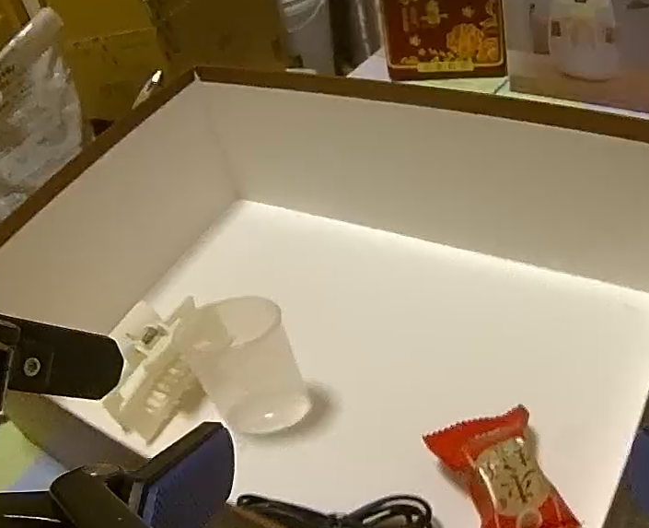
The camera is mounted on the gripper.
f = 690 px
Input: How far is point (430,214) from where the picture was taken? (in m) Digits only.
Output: 0.424
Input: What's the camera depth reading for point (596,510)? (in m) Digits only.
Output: 0.283
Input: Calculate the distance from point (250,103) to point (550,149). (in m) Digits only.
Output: 0.204
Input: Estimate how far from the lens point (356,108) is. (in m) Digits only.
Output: 0.399
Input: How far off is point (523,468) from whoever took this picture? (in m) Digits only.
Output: 0.283
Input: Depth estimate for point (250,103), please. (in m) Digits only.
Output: 0.446
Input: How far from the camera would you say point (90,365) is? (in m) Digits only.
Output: 0.189
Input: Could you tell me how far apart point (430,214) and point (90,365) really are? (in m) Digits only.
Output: 0.277
